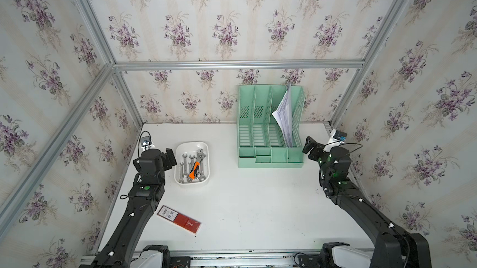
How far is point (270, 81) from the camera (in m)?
1.08
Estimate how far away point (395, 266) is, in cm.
40.6
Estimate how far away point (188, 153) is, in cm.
107.2
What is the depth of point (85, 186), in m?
0.81
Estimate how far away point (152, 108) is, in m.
1.19
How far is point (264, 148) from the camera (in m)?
1.00
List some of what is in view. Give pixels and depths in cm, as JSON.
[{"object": "white paper sheets", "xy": [282, 112], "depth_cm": 90.9}, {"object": "aluminium frame horizontal bar", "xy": [150, 63], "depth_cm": 97.4}, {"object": "red rectangular packaged box", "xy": [192, 225], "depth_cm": 83.2}]
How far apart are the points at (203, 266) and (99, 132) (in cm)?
71.8
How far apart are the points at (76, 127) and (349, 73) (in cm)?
122.3
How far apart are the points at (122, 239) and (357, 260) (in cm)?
59.0
